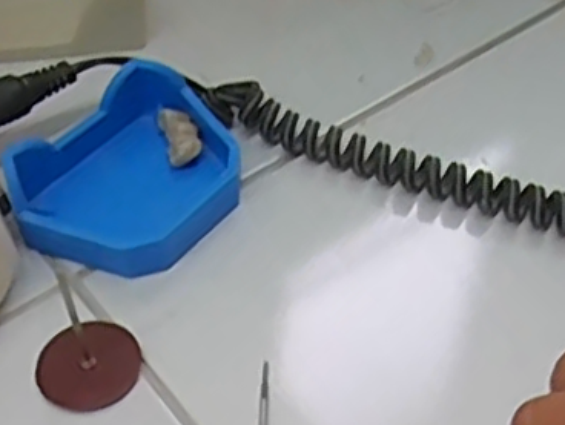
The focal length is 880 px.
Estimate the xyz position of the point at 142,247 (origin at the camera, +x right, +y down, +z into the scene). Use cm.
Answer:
(-4.6, 1.1, 28.8)

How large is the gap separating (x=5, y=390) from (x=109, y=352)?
32 millimetres

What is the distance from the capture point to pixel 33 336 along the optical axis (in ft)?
0.916

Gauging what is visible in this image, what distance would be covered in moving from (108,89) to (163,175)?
0.125 ft

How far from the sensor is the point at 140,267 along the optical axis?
29.3 centimetres

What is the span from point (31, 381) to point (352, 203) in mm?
128

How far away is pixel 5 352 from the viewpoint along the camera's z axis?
27.5cm

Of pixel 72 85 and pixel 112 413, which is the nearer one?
pixel 112 413

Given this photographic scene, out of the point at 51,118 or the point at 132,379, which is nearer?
the point at 132,379

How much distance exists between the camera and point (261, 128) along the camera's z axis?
33.4 cm

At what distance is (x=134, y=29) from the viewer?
0.369 metres

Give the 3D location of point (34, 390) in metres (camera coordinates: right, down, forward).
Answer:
(-0.074, 0.053, 0.266)

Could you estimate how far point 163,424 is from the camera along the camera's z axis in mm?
263

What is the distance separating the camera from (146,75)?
0.329m

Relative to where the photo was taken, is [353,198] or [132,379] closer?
[132,379]

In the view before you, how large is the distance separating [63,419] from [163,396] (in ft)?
0.096

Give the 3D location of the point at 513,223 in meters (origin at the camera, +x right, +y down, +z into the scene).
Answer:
(0.083, 0.004, 0.310)

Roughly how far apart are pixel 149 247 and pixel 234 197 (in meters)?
0.041

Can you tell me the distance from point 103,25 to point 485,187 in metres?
0.169

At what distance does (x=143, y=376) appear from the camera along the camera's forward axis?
0.892 feet

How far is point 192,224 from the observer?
300 mm
